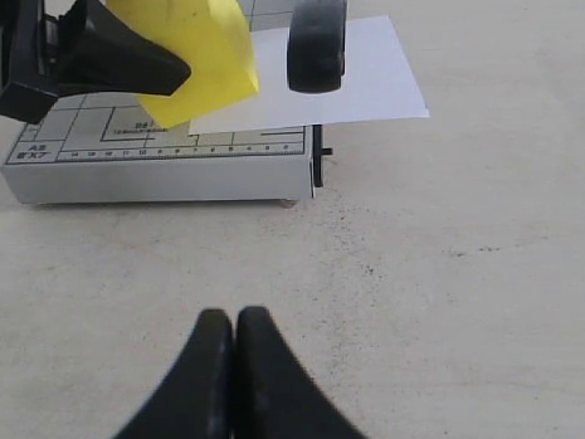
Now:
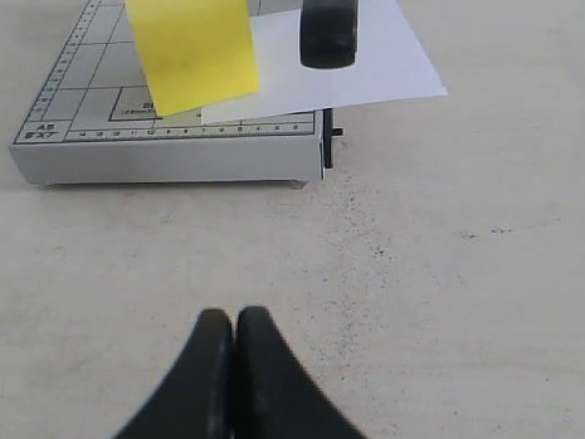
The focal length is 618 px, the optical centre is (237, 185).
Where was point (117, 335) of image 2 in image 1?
[108, 355]
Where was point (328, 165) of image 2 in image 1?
[319, 184]
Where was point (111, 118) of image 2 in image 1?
[103, 138]
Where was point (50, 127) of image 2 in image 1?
[43, 147]
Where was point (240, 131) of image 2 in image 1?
[231, 151]
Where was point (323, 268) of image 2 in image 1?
[314, 287]
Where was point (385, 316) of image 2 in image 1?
[375, 335]
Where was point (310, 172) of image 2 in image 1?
[300, 191]
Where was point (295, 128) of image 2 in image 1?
[285, 148]
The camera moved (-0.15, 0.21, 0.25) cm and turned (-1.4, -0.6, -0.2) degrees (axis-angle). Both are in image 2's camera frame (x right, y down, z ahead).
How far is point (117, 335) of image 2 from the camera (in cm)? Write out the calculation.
Match in image 1: (108, 355)
Lens distortion: small
Without the rotation = (108, 355) rotated by (1.4, 0.6, 0.2) degrees = (115, 338)
Shift in y = 338 − 335 = 3 px, too small to triangulate
Depth ≈ 29.9 cm
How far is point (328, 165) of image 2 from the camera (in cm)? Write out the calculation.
Match in image 1: (319, 184)
Lens distortion: small
Without the rotation = (319, 184) rotated by (1.4, 0.6, 0.2) degrees = (326, 169)
Shift in y = 169 − 165 = 4 px, too small to triangulate
Depth ≈ 34.2 cm
